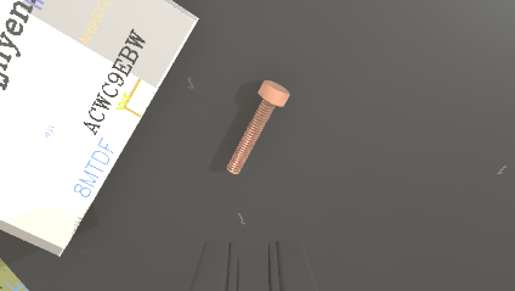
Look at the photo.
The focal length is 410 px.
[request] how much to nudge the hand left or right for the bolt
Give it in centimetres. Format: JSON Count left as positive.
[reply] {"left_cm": -0.2}
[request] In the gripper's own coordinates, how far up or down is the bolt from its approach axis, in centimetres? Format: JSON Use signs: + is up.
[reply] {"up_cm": 1.4}
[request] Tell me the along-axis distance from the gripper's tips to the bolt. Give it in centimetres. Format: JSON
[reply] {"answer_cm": 6.1}
